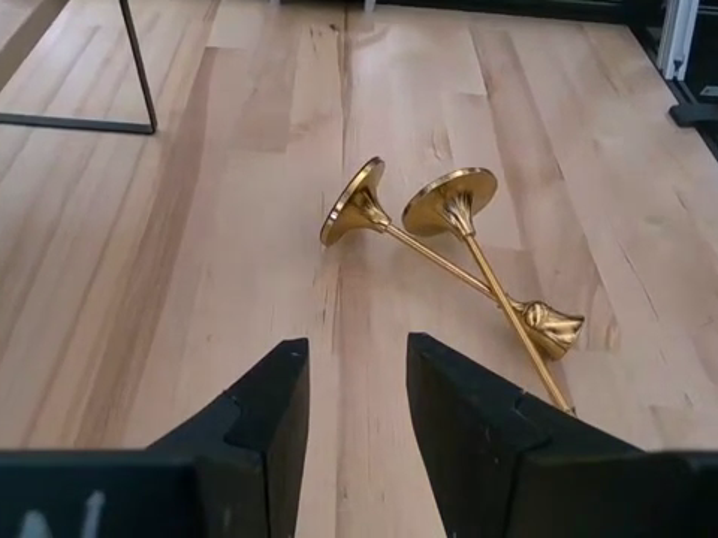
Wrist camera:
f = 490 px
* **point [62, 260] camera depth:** 299 millimetres
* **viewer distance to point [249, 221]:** 340 millimetres
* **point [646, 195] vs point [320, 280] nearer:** Point [320, 280]
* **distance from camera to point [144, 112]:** 395 millimetres
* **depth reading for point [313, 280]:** 318 millimetres
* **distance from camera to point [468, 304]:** 324 millimetres
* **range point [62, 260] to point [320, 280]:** 170 millimetres
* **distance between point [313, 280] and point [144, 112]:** 220 millimetres
